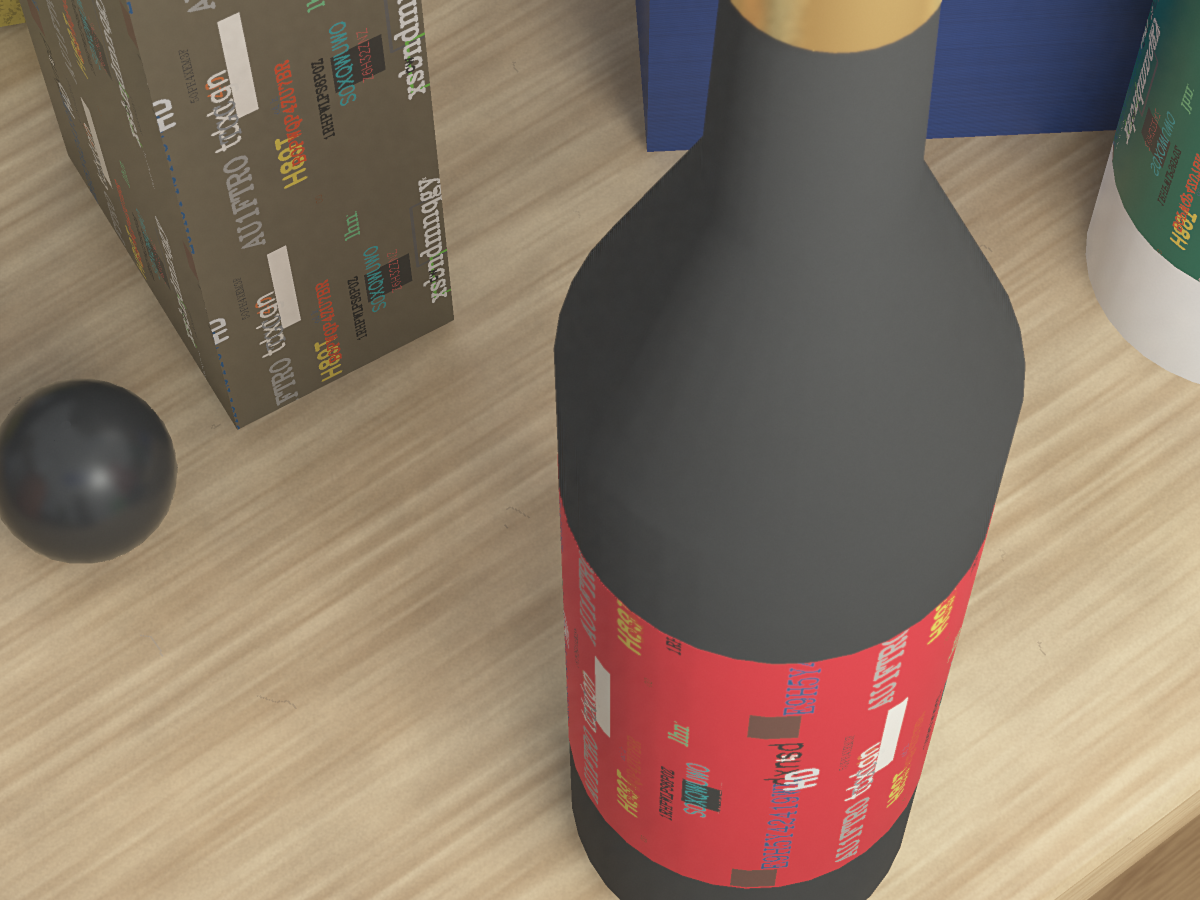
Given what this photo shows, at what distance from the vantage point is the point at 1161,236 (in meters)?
0.594

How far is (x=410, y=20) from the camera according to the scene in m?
0.532

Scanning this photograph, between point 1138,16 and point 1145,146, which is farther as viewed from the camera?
point 1138,16

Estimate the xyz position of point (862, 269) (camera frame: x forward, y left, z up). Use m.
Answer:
(0.365, -0.037, 0.026)

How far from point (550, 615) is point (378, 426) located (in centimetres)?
6.6

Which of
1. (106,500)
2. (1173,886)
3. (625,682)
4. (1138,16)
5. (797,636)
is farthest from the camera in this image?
(1173,886)

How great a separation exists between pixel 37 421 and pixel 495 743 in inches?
4.95

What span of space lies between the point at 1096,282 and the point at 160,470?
0.766ft

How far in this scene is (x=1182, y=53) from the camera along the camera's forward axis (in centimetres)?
54.9

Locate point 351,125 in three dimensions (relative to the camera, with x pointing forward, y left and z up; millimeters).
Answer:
(550, 53, 69)

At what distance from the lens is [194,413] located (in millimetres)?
625

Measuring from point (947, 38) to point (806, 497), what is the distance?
268mm

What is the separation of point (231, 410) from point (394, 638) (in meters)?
0.069

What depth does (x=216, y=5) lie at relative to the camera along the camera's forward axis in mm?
495

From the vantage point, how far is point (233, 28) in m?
0.504

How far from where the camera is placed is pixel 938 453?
15.44 inches

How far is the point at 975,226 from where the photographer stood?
651 millimetres

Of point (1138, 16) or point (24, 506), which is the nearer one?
point (24, 506)

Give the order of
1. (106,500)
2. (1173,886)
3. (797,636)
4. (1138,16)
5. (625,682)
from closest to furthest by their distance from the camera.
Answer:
(797,636)
(625,682)
(106,500)
(1138,16)
(1173,886)

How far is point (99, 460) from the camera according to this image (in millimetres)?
573

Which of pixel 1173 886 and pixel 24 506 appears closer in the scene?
pixel 24 506

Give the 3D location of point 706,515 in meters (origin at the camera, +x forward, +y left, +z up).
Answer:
(0.394, -0.016, -0.010)
